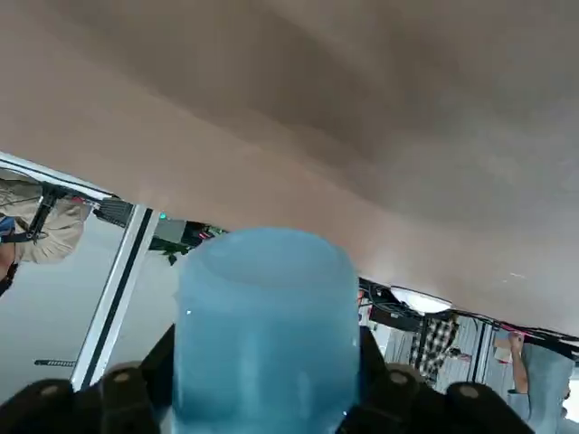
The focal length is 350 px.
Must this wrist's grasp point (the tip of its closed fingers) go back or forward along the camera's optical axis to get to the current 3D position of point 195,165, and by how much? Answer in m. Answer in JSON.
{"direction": "forward", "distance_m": 0.072}

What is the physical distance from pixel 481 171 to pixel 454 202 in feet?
0.124

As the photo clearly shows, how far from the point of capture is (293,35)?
8.0 cm

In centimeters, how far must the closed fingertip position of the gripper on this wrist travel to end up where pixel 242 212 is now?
22.5

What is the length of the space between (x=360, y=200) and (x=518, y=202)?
0.260 feet

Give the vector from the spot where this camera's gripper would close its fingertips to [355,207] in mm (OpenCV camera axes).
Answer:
(48, -60, 60)

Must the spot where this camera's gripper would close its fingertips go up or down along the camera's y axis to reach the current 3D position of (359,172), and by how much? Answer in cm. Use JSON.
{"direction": "up", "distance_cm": 7.2}

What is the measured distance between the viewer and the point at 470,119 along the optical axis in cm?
9.2

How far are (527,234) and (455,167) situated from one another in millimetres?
79

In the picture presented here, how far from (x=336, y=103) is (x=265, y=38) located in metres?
0.029

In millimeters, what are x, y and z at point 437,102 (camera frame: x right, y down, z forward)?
(37, -30, 89)

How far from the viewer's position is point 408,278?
540 millimetres

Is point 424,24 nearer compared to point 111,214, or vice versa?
point 424,24

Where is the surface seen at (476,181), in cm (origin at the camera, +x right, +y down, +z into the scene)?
(6.8, -1.5, 12.7)

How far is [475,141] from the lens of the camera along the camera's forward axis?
0.332ft

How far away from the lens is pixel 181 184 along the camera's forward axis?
316 mm

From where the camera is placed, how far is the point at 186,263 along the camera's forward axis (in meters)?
0.111

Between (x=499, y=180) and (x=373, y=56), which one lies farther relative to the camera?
(x=499, y=180)

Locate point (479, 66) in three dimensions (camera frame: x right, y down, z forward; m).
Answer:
(0.039, -0.032, 0.072)

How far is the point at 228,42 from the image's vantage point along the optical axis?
0.293 feet

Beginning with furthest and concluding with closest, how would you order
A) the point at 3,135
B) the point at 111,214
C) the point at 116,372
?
1. the point at 111,214
2. the point at 3,135
3. the point at 116,372

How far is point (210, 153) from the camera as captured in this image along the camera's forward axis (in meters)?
0.193

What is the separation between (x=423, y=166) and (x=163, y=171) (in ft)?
0.705

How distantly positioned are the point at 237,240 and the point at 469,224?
127 millimetres

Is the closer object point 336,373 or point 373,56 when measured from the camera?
point 373,56

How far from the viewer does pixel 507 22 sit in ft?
0.199

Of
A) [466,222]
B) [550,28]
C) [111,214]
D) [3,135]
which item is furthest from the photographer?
[111,214]
